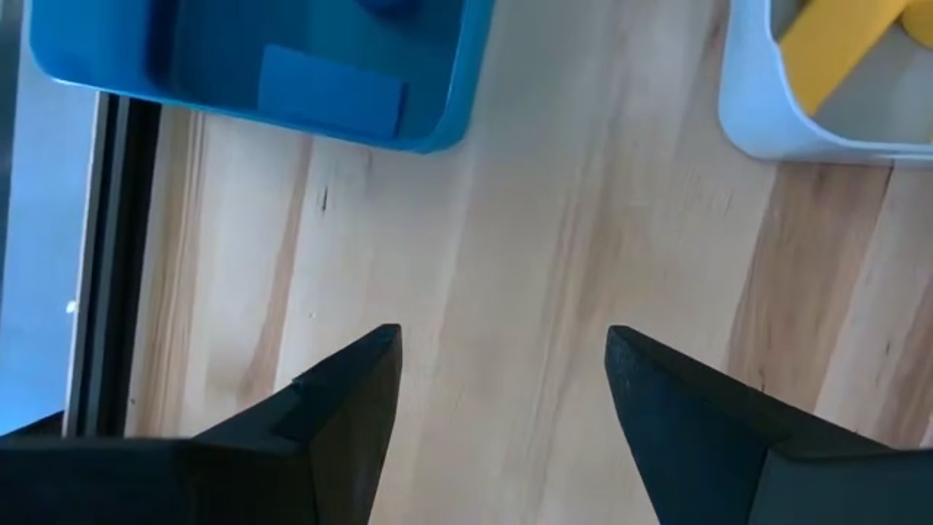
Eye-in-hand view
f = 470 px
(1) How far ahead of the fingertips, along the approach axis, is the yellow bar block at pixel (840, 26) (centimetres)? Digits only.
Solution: 10.7
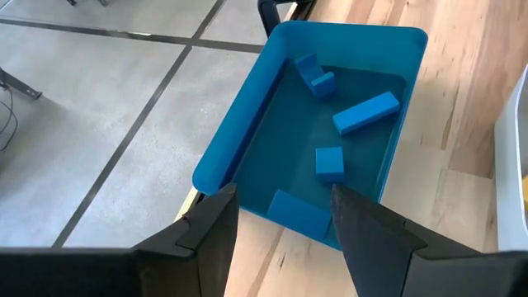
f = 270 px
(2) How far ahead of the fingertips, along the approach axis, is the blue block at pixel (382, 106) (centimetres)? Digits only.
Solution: 21.7
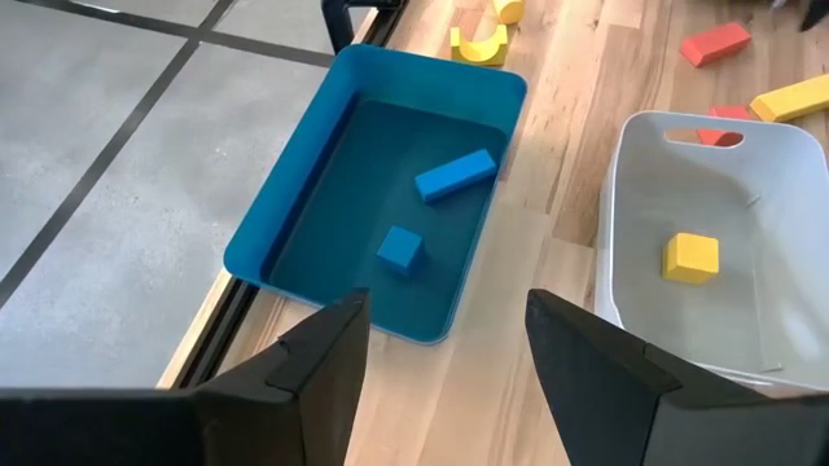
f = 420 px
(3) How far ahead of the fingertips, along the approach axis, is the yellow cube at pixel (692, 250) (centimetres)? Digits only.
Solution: 20.9
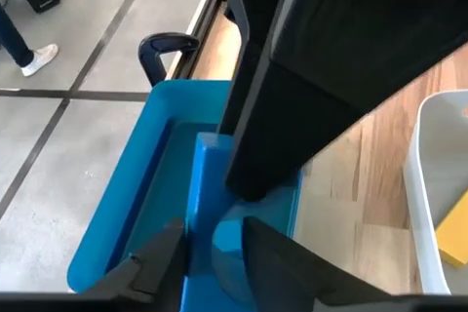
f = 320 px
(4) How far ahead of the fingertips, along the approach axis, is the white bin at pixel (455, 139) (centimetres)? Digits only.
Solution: 18.3
